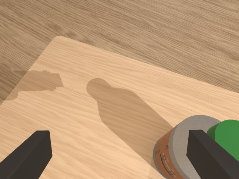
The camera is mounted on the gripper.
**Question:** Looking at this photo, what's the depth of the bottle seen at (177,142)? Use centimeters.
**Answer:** 14.3

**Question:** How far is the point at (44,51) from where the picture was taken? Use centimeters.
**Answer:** 30.7

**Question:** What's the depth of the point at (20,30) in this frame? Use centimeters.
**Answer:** 33.1

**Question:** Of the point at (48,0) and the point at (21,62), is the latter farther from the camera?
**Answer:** No.

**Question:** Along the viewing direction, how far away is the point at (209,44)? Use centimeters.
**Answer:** 32.0

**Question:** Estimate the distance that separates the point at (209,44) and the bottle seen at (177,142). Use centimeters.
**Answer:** 25.7

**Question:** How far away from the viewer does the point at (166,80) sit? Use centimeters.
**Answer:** 28.1

